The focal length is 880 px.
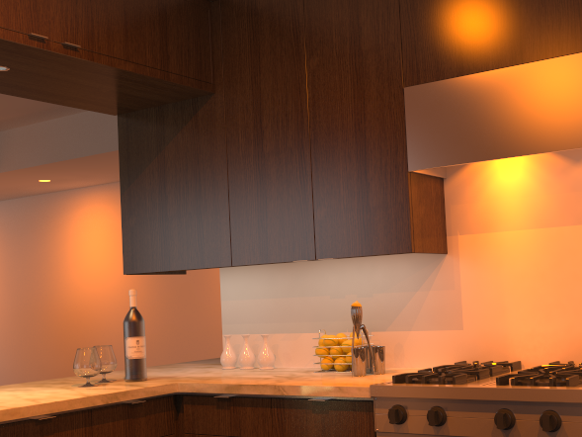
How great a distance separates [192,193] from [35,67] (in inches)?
35.7

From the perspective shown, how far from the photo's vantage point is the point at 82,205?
9.99m

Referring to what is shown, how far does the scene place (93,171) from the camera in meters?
8.86

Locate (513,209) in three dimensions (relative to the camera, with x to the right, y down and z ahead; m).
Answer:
(0.85, -0.04, 3.37)

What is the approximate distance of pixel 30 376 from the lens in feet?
34.1

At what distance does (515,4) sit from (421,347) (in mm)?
1379

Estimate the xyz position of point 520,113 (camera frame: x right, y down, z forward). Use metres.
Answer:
(0.79, -0.36, 3.05)

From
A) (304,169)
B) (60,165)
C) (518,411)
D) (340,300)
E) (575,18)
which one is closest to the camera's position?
(518,411)

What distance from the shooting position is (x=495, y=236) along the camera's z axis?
340 centimetres

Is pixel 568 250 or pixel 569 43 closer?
pixel 569 43

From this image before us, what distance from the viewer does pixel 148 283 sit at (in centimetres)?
934

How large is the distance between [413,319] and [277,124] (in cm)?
99

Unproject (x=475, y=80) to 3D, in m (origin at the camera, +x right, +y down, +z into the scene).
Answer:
(0.66, -0.49, 3.15)

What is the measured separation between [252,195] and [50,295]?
7108 mm

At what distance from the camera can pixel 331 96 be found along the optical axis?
351cm

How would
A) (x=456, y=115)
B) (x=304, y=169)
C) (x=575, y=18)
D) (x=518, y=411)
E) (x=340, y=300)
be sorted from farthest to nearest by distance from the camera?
(x=340, y=300) → (x=304, y=169) → (x=456, y=115) → (x=575, y=18) → (x=518, y=411)

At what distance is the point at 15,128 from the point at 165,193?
16.6 ft

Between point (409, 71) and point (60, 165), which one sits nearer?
point (409, 71)

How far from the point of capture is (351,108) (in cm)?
345

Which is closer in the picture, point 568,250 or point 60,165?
point 568,250

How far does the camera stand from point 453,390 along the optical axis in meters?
2.74

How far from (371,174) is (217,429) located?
1143 millimetres

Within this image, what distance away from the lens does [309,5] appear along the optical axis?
359cm
